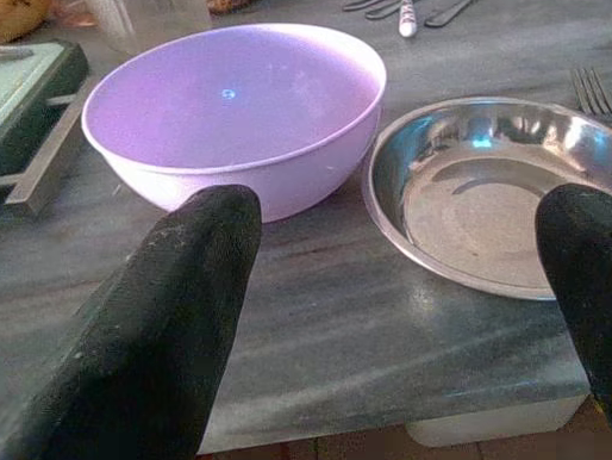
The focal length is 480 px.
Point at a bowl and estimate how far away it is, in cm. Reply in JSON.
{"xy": [268, 107], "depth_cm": 27.6}
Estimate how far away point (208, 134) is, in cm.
26.3
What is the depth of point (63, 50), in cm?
37.1
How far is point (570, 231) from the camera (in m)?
0.086
